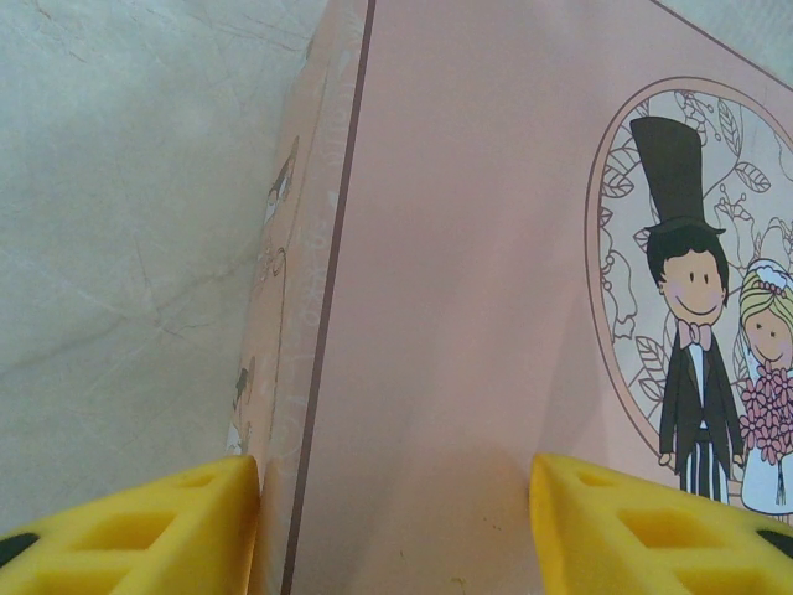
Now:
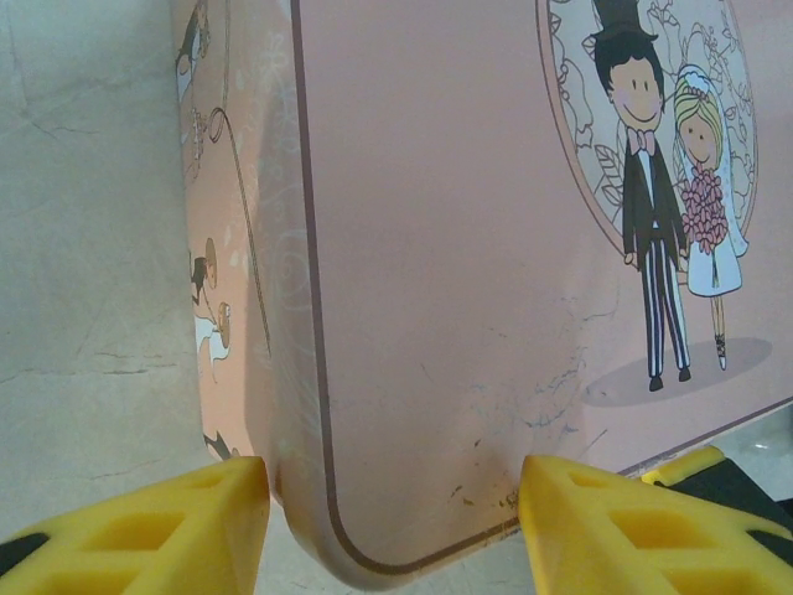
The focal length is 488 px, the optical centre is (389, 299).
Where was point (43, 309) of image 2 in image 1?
hidden
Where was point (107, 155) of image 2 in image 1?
[223, 340]
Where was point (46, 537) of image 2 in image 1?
on the gripper
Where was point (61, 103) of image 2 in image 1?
[183, 304]
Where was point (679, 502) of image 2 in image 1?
on the gripper
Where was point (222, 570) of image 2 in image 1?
on the gripper
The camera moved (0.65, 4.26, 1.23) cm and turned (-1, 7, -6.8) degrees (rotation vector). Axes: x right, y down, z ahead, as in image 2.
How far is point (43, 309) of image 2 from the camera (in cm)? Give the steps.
Same point in image 1: hidden, so can't triangulate
Depth ≈ 12.3 cm
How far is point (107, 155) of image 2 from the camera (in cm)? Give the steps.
Same point in image 1: (223, 340)
Lens distortion: small
Without the rotation = (223, 340) rotated by (1, -7, 6.8) degrees = (150, 309)
Shift in y = 309 - 155 = 154 px
Pixels from centre = 309 - 299 = 10 px
Depth = (focal length · move down - pixels from centre · move ahead) / shift = (488 · 4.26 - 10 · 1.23) / 154 = (2078.88 - 12.3) / 154 = 2066.58 / 154 = 13.4 cm
